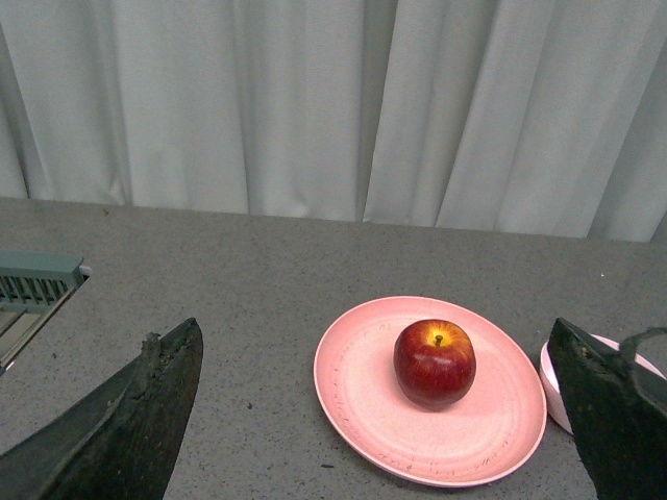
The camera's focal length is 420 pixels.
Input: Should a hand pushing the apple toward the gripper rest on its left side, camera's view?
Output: no
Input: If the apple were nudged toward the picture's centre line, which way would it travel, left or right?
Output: left
